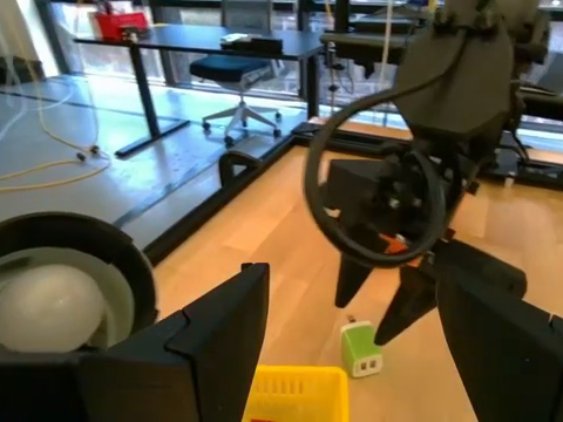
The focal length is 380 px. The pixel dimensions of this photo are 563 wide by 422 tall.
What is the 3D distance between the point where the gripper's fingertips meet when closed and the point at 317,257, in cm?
39.2

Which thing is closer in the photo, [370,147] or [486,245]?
[486,245]

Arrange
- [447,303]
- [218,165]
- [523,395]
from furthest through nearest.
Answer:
1. [218,165]
2. [447,303]
3. [523,395]

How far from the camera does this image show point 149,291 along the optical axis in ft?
0.91

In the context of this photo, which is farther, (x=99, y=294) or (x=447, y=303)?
(x=99, y=294)

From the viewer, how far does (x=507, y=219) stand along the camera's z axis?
0.55 metres

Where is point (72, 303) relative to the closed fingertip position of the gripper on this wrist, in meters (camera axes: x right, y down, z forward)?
(-0.152, 0.038, 0.143)

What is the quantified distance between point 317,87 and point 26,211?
186.6cm

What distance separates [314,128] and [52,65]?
440.9 cm

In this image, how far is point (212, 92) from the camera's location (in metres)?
3.90

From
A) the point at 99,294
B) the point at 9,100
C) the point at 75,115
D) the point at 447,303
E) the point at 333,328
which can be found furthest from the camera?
the point at 9,100

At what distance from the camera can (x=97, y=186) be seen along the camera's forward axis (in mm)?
2501

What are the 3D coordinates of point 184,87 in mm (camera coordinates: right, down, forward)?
(-972, -1258, 3974)

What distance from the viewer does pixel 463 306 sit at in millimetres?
84

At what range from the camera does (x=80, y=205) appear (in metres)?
2.31

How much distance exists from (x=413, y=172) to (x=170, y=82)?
162.43 inches

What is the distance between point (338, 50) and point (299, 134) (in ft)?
1.63

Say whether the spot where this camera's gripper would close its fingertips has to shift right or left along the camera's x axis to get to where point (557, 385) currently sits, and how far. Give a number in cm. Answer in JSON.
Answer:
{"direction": "right", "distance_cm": 2.3}

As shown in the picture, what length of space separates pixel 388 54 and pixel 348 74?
9.18 inches

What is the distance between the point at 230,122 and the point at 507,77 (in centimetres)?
307.4

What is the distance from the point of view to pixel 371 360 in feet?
1.10

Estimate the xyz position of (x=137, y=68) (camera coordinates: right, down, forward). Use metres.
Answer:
(-1.010, -1.011, 2.797)

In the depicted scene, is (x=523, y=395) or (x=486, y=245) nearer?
(x=523, y=395)

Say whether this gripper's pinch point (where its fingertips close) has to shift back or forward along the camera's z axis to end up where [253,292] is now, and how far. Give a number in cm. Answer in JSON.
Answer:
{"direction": "back", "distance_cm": 2.0}

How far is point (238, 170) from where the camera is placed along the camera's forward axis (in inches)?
27.95

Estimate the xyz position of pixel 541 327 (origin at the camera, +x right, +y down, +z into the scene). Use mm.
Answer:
(47, 21, 64)

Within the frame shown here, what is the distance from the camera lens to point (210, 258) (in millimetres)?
504
